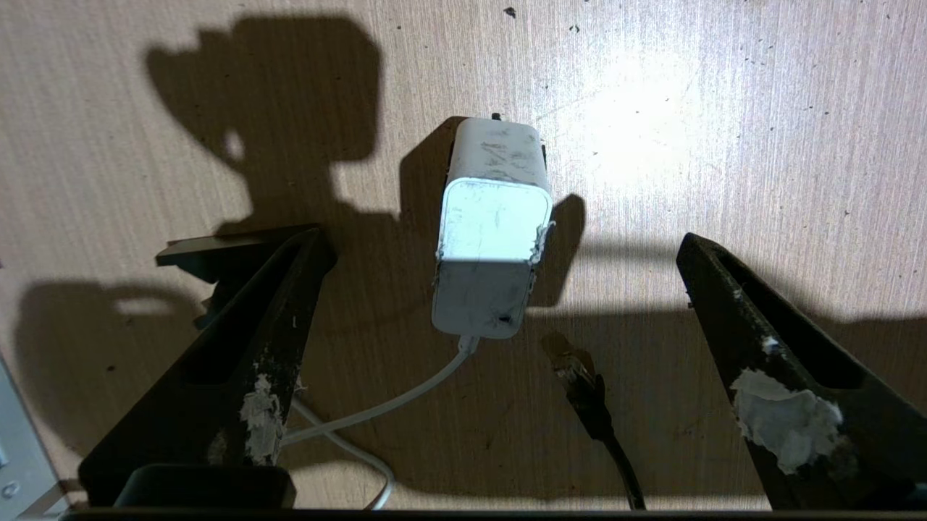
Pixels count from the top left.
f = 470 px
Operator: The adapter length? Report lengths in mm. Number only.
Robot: 74
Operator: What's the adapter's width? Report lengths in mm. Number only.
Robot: 30
